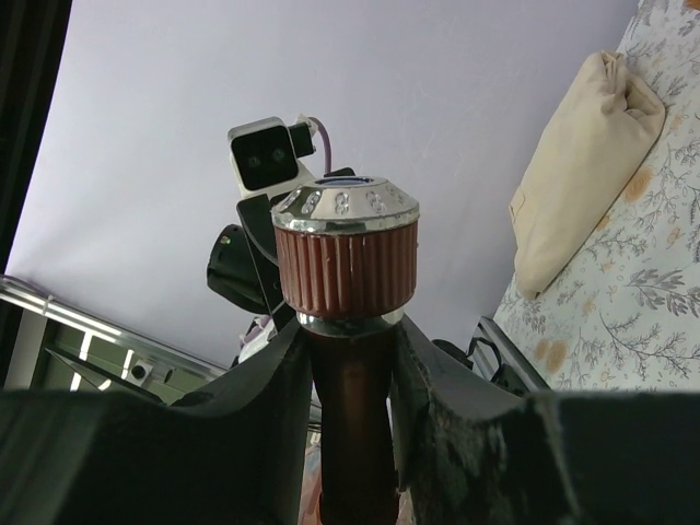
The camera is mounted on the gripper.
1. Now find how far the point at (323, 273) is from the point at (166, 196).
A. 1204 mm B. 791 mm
B. 791 mm
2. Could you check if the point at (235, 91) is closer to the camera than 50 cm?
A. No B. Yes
A. No
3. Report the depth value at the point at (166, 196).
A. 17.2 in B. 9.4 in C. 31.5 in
C. 31.5 in
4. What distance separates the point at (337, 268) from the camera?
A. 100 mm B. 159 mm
A. 100 mm
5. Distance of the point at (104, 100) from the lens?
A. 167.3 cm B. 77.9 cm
B. 77.9 cm
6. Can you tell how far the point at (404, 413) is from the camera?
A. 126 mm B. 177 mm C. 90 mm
C. 90 mm
